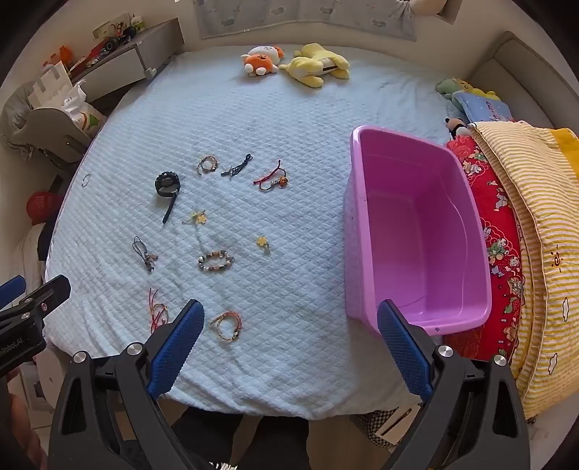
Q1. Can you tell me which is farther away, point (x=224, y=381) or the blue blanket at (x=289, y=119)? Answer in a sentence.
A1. Of the pair point (x=224, y=381) and the blue blanket at (x=289, y=119), the one farther out is the blue blanket at (x=289, y=119).

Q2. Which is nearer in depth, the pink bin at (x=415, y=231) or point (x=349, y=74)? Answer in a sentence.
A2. Weighing the pink bin at (x=415, y=231) against point (x=349, y=74) for camera distance, the nearer is the pink bin at (x=415, y=231).

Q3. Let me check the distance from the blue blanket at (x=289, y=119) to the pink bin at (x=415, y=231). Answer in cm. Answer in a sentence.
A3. The blue blanket at (x=289, y=119) and the pink bin at (x=415, y=231) are 47.4 cm apart.

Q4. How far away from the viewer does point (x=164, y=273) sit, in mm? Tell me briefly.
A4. From the lens, point (x=164, y=273) is about 438 mm away.

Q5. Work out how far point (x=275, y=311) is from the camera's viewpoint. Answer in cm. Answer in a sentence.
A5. From where the picture was taken, point (x=275, y=311) is about 42.7 cm away.

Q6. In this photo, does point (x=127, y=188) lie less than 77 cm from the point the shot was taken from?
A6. Yes.

